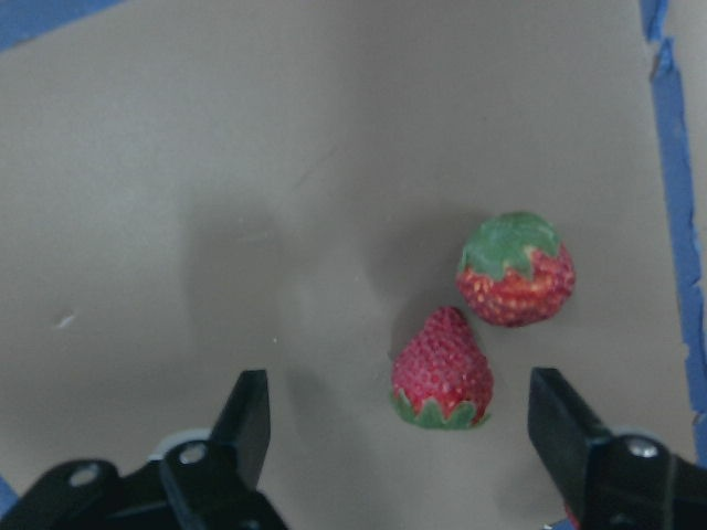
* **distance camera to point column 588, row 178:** 6 inches.
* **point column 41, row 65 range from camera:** 5 inches.
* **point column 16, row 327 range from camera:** 6 inches.
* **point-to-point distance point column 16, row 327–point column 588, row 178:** 7 inches.
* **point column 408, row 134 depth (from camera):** 6 inches.
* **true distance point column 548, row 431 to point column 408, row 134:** 3 inches.
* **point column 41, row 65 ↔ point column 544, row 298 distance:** 5 inches.
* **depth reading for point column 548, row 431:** 5 inches.
